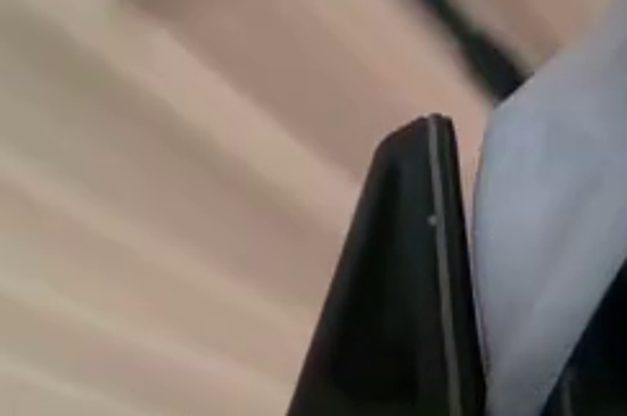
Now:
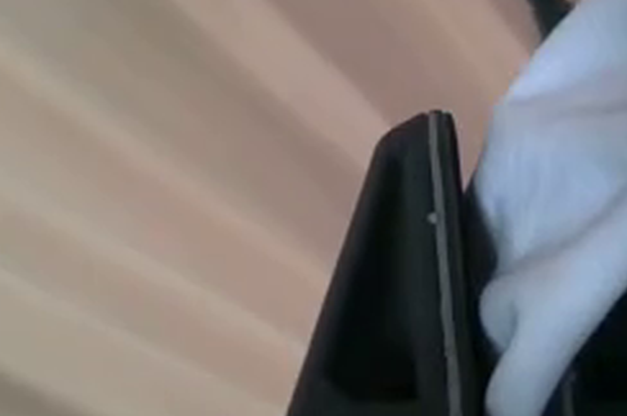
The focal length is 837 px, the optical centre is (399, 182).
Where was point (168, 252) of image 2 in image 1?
[112, 305]
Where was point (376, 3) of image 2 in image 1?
[301, 39]
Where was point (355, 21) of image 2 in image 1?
[282, 59]
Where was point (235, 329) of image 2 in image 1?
[189, 375]
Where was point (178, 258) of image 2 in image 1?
[123, 309]
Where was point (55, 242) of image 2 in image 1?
out of view
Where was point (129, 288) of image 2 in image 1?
[75, 345]
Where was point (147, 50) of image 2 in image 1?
[69, 105]
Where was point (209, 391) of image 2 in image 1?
out of view
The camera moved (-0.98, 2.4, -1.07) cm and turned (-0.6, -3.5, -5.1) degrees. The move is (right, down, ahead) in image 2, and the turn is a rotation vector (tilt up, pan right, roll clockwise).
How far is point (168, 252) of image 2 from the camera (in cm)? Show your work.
Same point in image 1: (112, 305)
Lens distortion: small
Corrected for the turn = (112, 305) rotated by (0.6, 3.5, 5.1) degrees = (159, 271)
Shift in y = 271 - 252 = 19 px
Pixels from centre = 271 - 182 = 89 px
Depth = (focal length * move down - pixels from centre * move ahead) / shift = (837 * 2.4 - 89 * (-1.07)) / 19 = (2008.8 - (-95.23)) / 19 = 2104.03 / 19 = 110.7 cm
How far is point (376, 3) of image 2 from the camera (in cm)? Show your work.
Same point in image 1: (301, 39)
Lens distortion: small
Corrected for the turn = (301, 39) rotated by (0.6, 3.5, 5.1) degrees = (366, 25)
Shift in y = 25 - 3 = 22 px
Pixels from centre = 25 - 182 = -157 px
Depth = (focal length * move down - pixels from centre * move ahead) / shift = (837 * 2.4 - (-157) * (-1.07)) / 22 = (2008.8 - 167.99) / 22 = 1840.81 / 22 = 83.7 cm
